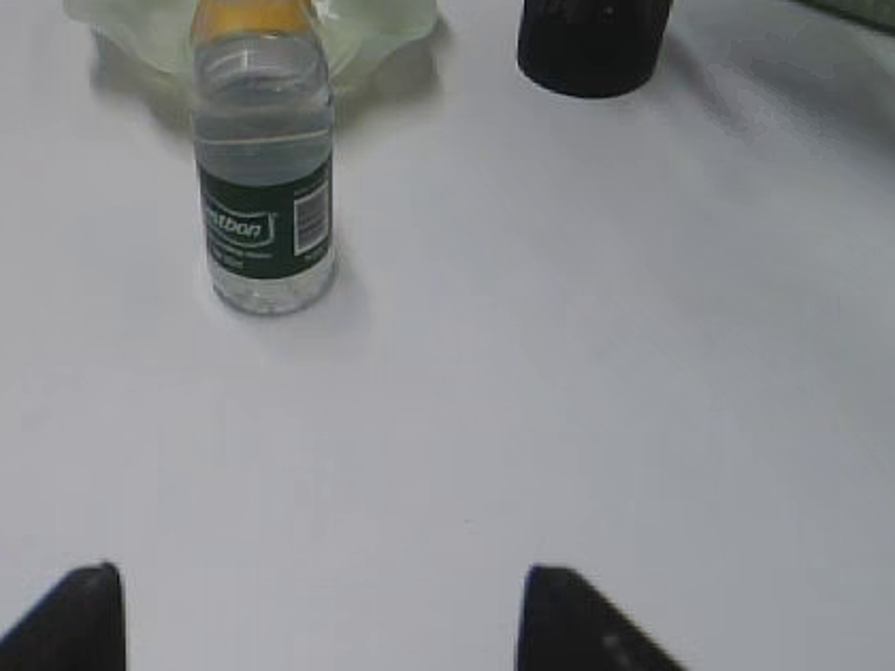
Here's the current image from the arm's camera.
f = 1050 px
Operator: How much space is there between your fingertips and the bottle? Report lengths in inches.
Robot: 12.1
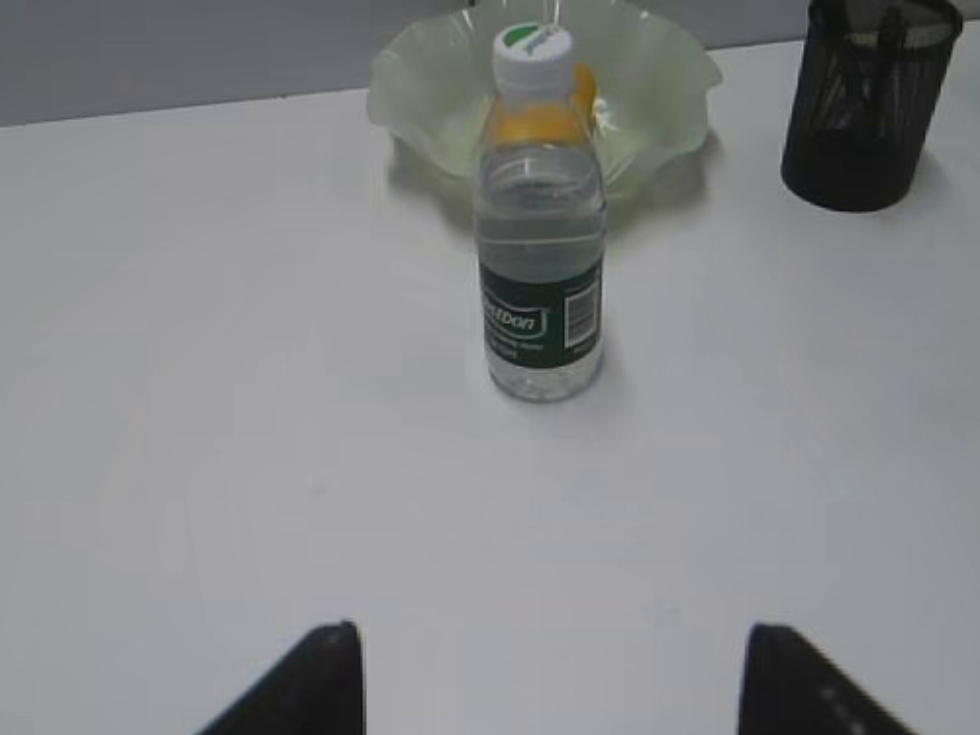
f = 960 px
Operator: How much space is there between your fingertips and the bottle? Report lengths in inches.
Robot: 12.0
